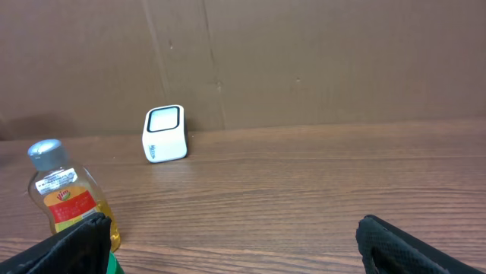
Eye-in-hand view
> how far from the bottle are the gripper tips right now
The gap between the jaw tips and the bottle is about 26.8 cm.
